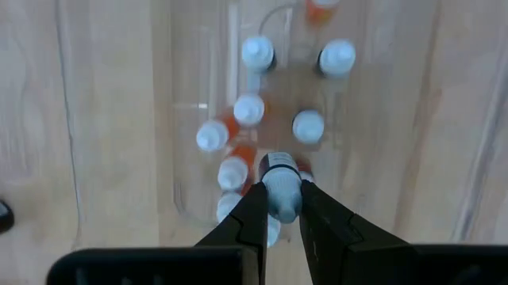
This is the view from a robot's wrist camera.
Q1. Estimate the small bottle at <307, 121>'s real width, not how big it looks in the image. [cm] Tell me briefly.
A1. Close to 1.8 centimetres.

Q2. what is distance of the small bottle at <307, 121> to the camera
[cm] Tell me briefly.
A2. Close to 14.1 centimetres.

